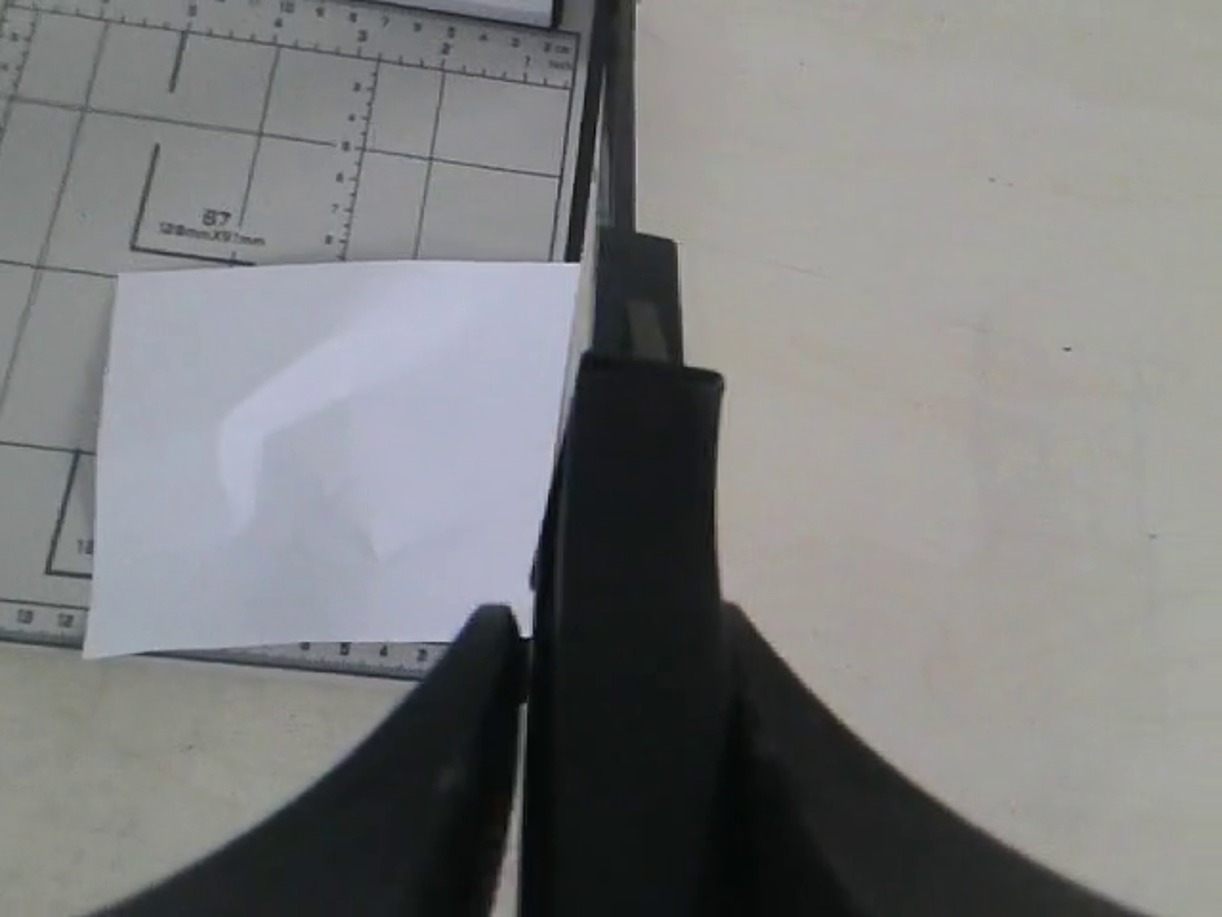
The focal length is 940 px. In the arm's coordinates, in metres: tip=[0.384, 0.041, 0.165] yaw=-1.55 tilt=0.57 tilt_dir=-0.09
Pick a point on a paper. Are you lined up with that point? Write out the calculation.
Paper: pixel (329, 434)
Where the gripper would land: (603, 667)
Offset right in the image ≈ -0.064 m
Offset up in the image ≈ 0.054 m
Image right, in the arm's axes = (cos(yaw), sin(yaw)) = (cos(-1.55), sin(-1.55)) = (0.021, -1.000)
Image up, in the arm's axes = (-sin(yaw), cos(yaw)) = (1.000, 0.021)
Move = offset right × image right + offset up × image up = -0.064 × (0.021, -1.000) + 0.054 × (1.000, 0.021) = (0.053, 0.065) m
Goal = tip + move = (0.384, 0.041) + (0.053, 0.065) = (0.437, 0.106) m
Distance to move = √(0.053² + 0.065²) = 0.084 m
Lined up (within 0.02 m)? 0.084 ≥ 0.02, so no
